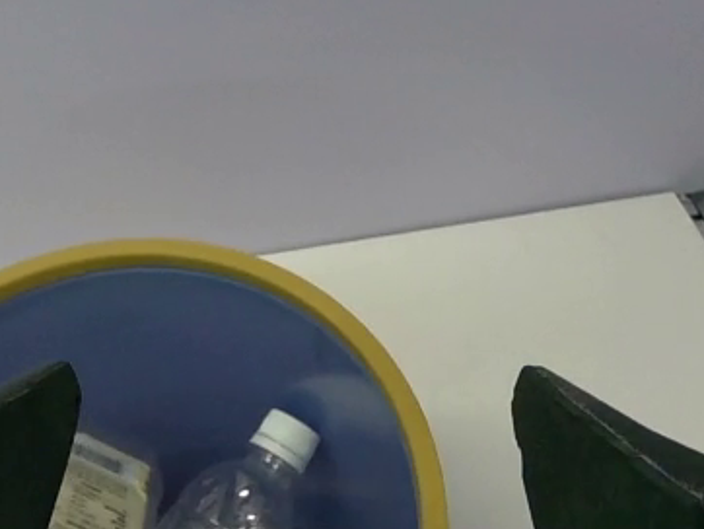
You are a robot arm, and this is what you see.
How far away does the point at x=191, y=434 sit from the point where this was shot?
Estimated at 42.0 cm.
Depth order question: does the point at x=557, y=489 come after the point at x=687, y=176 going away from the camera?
nope
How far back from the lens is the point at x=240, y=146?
57.7 cm from the camera.
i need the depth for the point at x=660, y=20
Roughly 55.7 cm.
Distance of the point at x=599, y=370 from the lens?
Maybe 60.5 cm.
